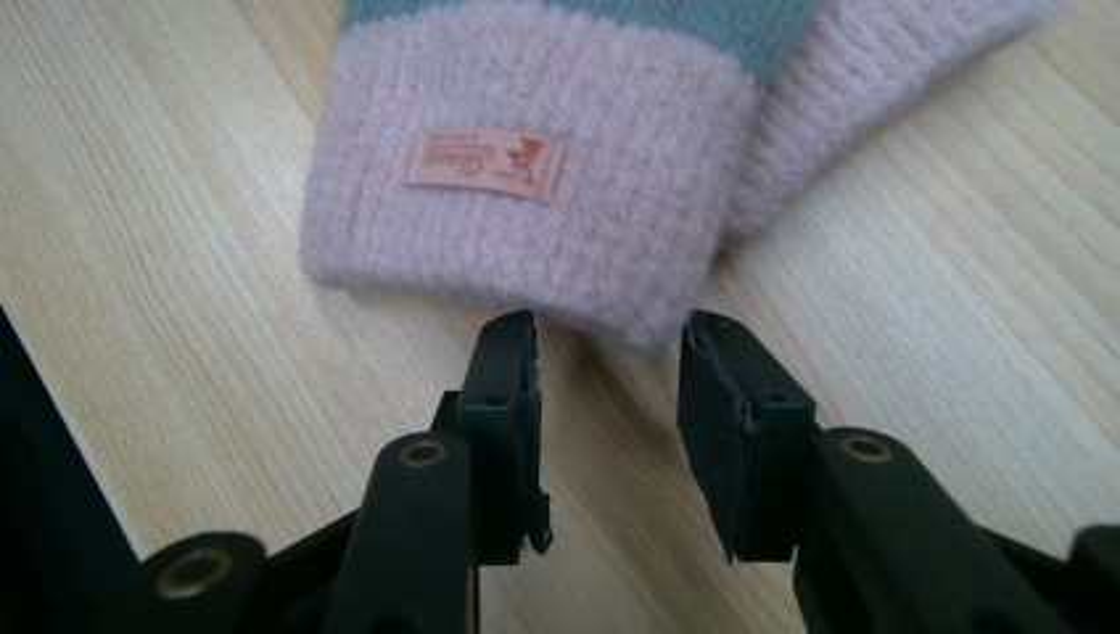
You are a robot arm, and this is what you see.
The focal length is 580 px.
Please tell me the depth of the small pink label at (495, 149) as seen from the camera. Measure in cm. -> 10.1
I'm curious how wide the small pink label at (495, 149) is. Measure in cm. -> 1.0
